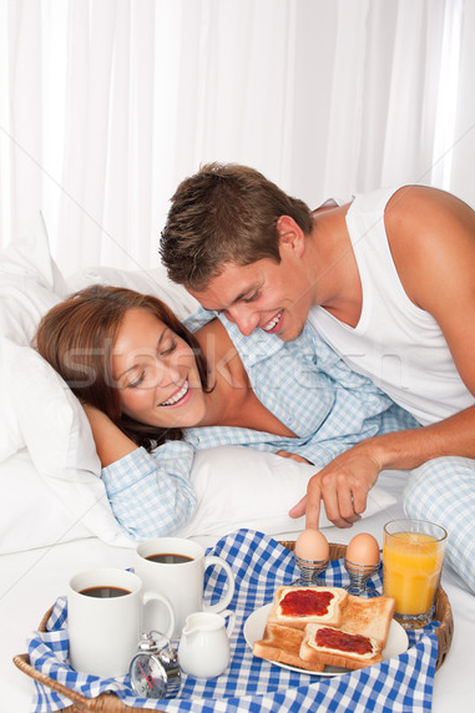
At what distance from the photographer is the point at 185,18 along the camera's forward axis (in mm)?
2642

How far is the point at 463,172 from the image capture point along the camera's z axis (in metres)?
3.64

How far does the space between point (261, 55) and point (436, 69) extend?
1036 mm

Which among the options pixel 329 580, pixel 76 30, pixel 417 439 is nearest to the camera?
pixel 329 580

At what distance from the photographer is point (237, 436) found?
5.90 ft

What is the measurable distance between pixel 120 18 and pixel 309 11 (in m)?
0.87

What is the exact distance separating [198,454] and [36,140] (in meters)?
1.24

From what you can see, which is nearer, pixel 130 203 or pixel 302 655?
pixel 302 655

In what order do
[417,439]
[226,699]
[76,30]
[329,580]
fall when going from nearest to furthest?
1. [226,699]
2. [329,580]
3. [417,439]
4. [76,30]

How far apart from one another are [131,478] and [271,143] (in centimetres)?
183

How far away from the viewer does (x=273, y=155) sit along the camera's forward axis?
2977 millimetres

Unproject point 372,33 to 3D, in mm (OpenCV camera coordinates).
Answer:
(561, -1347, 3258)

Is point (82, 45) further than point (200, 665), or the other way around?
point (82, 45)

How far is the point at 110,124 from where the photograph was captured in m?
2.57

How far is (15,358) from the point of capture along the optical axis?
1.47 meters

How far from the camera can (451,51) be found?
3.56 meters

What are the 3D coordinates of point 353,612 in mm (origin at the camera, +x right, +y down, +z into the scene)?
(158, 350, 1061)

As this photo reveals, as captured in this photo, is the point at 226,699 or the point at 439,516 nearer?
the point at 226,699

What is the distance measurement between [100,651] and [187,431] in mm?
885

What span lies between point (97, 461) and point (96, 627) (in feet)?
1.92

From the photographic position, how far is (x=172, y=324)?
1.81 meters

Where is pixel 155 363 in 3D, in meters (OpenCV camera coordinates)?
(-0.17, 0.01, 1.66)

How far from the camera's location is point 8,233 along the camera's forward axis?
2451mm
